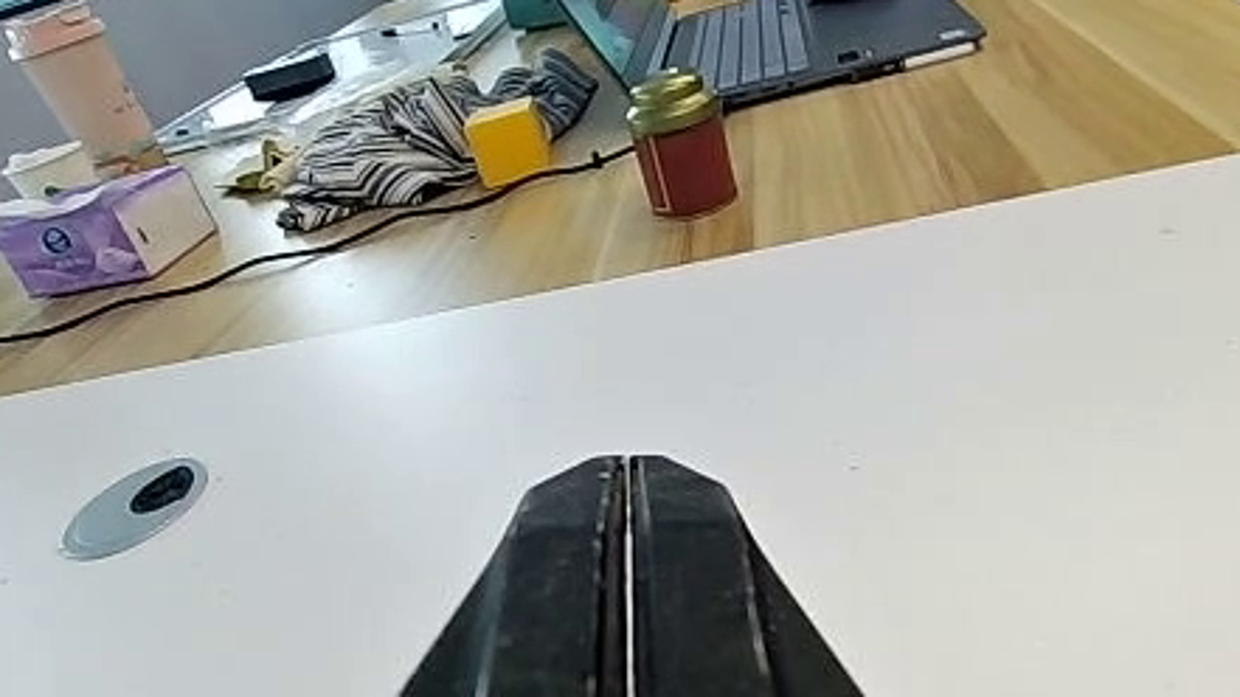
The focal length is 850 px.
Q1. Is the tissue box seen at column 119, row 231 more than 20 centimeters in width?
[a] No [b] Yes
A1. [a] No

